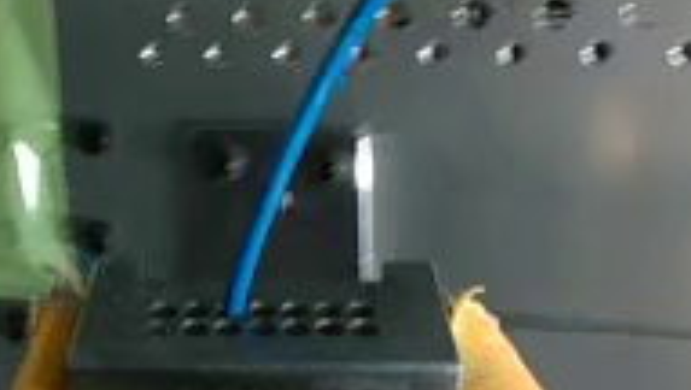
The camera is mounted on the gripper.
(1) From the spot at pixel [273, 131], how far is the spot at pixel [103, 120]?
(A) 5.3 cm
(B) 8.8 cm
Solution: A
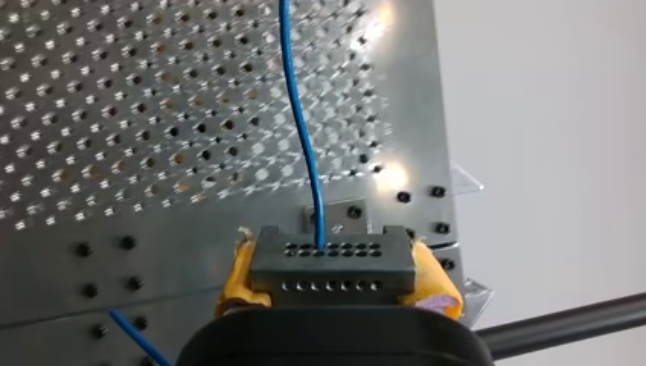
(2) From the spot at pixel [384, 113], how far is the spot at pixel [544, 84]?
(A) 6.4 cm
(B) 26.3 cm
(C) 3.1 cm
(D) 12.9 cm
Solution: B
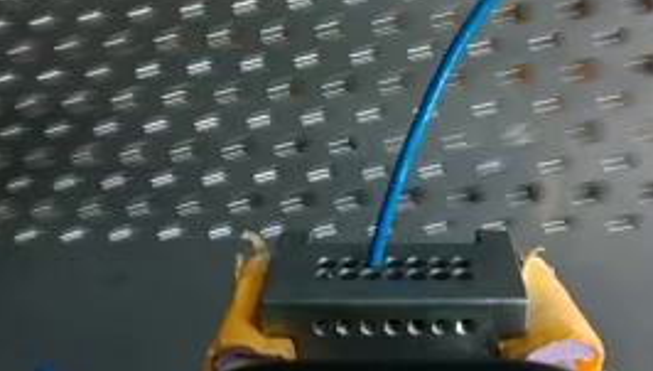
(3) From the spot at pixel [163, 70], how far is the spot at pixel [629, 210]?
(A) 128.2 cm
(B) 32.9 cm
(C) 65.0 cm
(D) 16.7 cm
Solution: D
